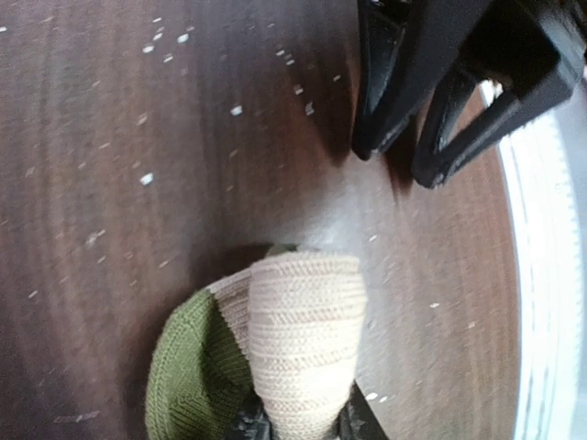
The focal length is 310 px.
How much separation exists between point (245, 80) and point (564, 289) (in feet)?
0.915

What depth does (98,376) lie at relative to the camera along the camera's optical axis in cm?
8.1

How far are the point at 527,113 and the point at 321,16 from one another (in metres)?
0.106

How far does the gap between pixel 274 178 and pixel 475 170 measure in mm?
119

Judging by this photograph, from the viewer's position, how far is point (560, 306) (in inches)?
7.42

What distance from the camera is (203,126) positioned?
10.4 centimetres

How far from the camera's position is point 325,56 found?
0.126 m

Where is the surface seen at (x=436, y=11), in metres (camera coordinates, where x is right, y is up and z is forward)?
(0.036, 0.058, 0.063)

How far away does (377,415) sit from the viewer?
11.8 cm

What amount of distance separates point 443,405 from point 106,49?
227 mm

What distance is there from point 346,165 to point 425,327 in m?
0.082

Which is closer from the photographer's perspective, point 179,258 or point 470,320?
point 179,258

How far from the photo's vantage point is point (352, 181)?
0.124 meters

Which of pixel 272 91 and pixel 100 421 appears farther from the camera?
pixel 272 91

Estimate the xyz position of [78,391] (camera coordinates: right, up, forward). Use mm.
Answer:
(-77, -56, 77)

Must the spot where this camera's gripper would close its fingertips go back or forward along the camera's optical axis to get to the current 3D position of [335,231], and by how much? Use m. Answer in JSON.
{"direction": "forward", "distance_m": 0.025}

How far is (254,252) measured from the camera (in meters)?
0.106

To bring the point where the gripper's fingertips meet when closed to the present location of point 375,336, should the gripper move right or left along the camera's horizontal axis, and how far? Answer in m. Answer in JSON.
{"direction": "right", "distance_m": 0.029}

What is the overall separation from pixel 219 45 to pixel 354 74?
63mm

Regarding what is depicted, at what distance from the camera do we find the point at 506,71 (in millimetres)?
89

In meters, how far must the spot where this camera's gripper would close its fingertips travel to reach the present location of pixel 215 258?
0.053

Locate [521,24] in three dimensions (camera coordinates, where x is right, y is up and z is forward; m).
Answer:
(0.072, 0.068, 0.068)

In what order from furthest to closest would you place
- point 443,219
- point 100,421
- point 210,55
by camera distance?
1. point 443,219
2. point 210,55
3. point 100,421

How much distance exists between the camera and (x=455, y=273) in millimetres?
141

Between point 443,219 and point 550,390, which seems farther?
point 550,390

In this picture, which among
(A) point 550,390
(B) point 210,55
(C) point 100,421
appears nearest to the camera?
(C) point 100,421

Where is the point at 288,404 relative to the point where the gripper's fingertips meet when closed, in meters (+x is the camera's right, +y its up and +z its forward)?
(-0.004, 0.011, -0.027)
